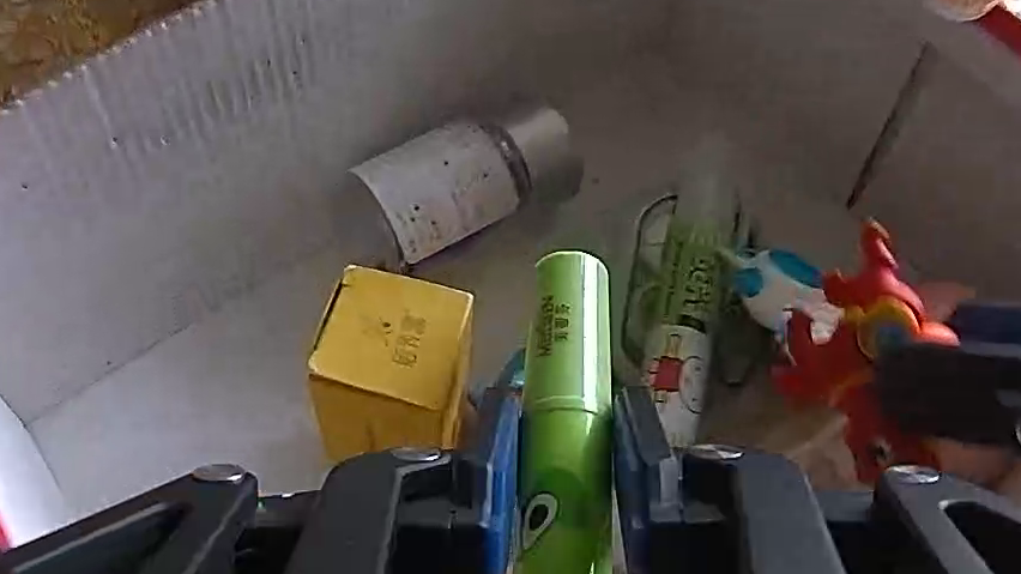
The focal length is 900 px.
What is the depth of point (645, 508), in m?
0.102
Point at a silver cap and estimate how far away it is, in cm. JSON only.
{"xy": [543, 155], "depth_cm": 26.6}
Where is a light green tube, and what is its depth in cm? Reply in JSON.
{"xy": [567, 417], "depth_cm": 13.7}
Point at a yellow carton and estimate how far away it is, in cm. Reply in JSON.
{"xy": [392, 357], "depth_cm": 18.1}
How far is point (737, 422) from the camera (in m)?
0.242
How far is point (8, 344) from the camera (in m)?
0.201
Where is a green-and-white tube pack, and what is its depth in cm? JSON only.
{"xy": [682, 282], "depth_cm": 24.6}
